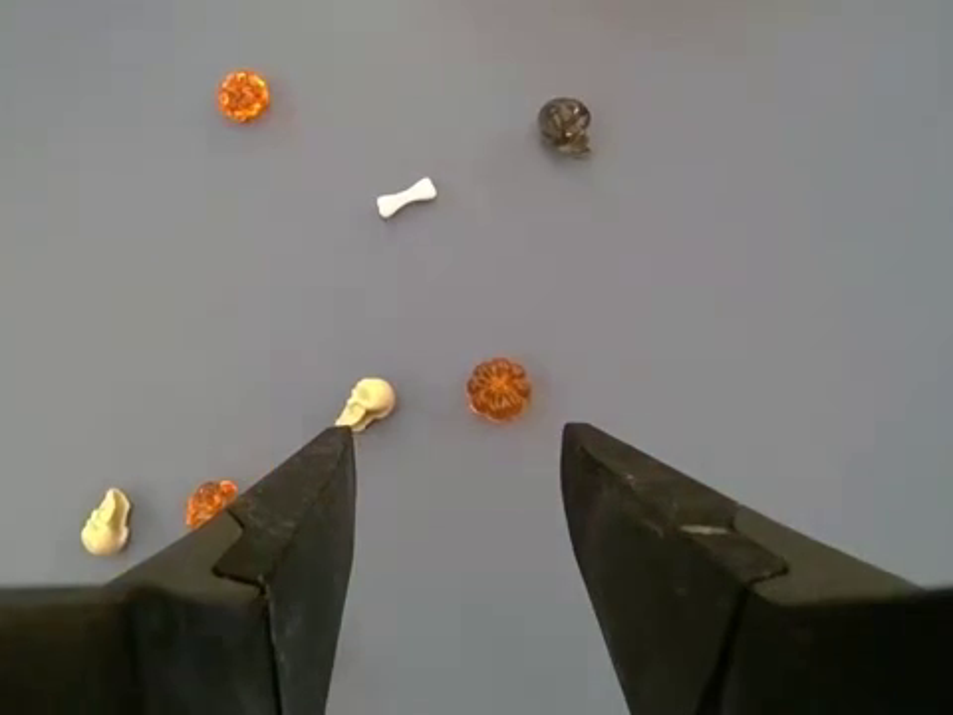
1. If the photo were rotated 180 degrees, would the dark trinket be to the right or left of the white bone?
Left.
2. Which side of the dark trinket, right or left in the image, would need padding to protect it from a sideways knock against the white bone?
Left.
